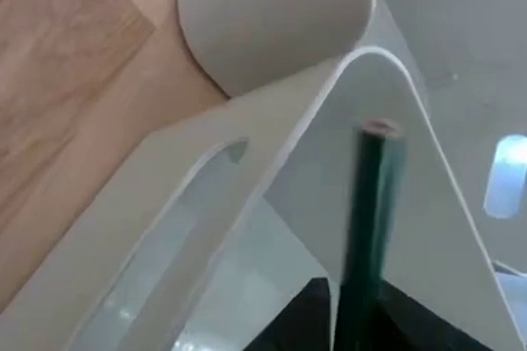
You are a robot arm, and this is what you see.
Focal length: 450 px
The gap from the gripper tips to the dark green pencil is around 47 millimetres.
